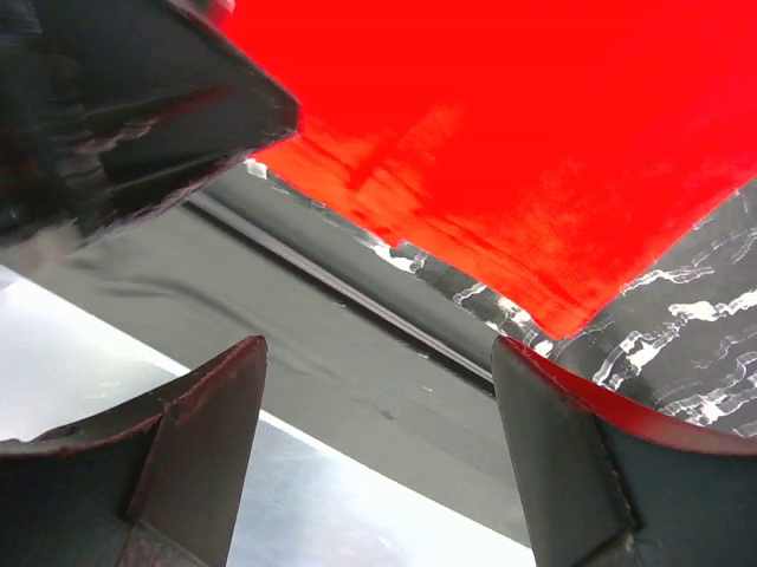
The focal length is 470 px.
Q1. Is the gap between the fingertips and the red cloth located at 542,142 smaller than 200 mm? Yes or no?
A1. Yes.

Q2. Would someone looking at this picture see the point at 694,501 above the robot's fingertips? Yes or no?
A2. No.

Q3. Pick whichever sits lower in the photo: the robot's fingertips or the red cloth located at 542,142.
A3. The robot's fingertips.

